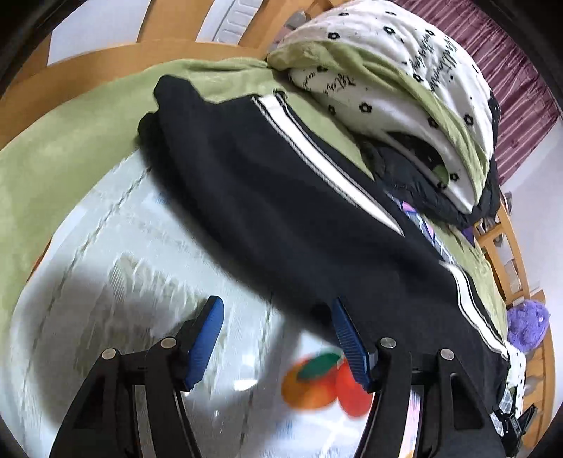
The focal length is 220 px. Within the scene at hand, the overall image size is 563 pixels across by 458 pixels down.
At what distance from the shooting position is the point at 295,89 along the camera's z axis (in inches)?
15.86

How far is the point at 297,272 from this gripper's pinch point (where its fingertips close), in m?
0.02

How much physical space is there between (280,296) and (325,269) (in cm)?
3.8

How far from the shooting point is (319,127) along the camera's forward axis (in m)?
0.33

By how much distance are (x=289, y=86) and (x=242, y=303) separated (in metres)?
0.48

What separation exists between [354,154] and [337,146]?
0.04 m

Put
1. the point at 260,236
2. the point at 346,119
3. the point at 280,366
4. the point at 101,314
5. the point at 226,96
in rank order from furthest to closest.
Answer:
1. the point at 346,119
2. the point at 226,96
3. the point at 260,236
4. the point at 280,366
5. the point at 101,314

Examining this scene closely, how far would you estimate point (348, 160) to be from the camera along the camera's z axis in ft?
0.90

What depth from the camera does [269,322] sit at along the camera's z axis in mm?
122

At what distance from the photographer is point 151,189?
0.12m

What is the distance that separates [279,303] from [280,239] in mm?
41

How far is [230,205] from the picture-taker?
5.20 inches

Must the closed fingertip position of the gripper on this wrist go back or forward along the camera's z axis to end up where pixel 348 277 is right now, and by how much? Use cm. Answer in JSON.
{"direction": "forward", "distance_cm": 2.4}

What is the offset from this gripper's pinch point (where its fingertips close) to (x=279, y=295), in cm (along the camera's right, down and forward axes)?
(0.1, -0.3, 0.3)

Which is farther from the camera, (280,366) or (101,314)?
(280,366)

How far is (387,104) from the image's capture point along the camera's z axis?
1.017 feet

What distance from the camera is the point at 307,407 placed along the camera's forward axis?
0.337 ft

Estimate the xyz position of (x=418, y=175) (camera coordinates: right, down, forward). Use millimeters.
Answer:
(290, -141, 363)

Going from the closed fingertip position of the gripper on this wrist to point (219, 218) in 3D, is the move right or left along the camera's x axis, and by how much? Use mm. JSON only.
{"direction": "left", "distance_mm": 35}

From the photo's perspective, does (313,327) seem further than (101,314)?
Yes

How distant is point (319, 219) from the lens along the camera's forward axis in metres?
0.16

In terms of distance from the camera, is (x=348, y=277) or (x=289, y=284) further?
(x=348, y=277)

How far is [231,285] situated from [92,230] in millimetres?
91

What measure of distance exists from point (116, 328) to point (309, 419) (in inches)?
4.66

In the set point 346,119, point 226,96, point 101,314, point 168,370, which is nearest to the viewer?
point 168,370

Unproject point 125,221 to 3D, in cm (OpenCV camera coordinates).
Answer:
(-9.0, -1.4, 10.5)

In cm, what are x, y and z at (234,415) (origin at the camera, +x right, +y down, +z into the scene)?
(-2.2, 8.7, 8.4)
